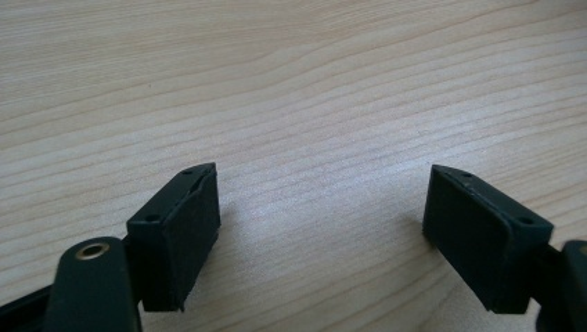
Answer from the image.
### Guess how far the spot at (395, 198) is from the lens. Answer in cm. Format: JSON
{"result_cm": 11.1}

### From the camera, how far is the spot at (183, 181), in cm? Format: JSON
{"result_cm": 7.8}

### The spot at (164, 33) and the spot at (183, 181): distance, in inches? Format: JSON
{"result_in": 4.4}

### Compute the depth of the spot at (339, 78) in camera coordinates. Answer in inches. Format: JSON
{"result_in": 5.5}

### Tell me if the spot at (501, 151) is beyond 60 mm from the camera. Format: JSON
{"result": true}

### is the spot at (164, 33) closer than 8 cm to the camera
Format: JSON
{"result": false}

